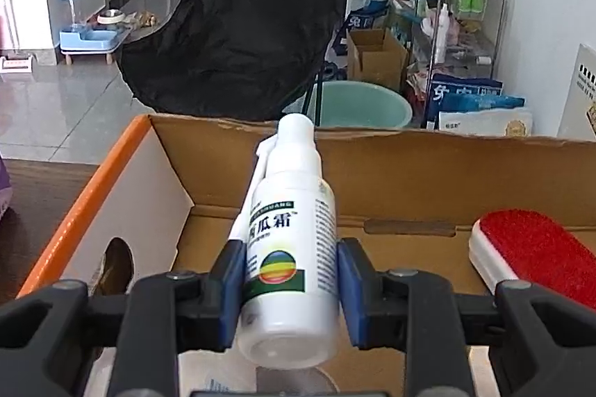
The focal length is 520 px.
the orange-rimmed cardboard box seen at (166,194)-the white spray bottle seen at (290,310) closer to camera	the white spray bottle
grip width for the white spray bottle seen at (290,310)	0.024m
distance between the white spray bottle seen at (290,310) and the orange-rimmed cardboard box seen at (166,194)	0.187m
